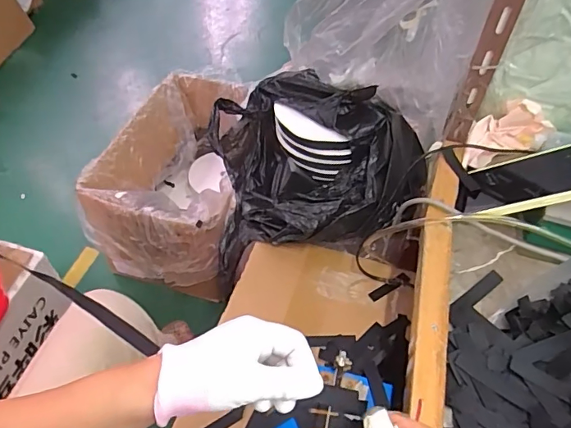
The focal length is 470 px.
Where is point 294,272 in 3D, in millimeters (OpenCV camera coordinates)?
(14, 93, 741)

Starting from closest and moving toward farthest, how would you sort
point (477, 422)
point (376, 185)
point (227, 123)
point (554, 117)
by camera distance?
1. point (477, 422)
2. point (554, 117)
3. point (376, 185)
4. point (227, 123)

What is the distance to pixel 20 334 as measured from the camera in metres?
0.936

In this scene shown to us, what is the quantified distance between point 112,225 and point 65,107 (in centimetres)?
108.5

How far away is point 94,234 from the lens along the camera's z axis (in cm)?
111.4

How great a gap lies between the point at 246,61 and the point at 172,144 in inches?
35.63

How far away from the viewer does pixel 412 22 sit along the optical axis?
68.2 cm

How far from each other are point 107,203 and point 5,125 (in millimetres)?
1149

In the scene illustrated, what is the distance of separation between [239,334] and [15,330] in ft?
2.490

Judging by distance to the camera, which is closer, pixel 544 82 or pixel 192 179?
pixel 544 82

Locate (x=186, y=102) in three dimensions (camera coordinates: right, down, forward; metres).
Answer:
(-0.278, -0.313, 1.320)

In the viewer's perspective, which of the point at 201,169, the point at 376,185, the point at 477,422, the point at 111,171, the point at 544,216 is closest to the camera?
the point at 477,422

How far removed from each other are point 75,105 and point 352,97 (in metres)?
1.466

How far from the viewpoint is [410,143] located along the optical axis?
2.679ft

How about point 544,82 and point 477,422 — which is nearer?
point 477,422

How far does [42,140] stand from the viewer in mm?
1792

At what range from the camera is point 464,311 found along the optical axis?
0.470 meters

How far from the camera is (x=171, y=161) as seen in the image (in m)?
1.302

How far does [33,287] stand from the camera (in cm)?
96.3

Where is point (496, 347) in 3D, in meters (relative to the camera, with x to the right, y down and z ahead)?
(0.199, 0.125, 0.441)

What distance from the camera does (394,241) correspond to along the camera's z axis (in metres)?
0.820

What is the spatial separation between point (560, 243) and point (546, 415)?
199 mm

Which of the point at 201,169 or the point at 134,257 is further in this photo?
the point at 201,169
